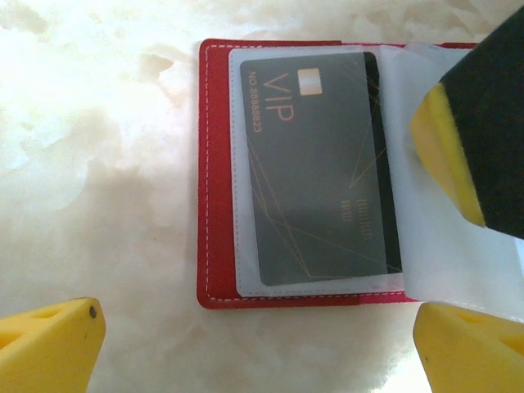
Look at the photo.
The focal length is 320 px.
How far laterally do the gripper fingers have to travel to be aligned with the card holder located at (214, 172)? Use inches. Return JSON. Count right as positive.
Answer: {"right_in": -0.7}
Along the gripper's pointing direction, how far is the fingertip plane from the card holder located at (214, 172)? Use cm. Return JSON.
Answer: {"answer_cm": 4.2}
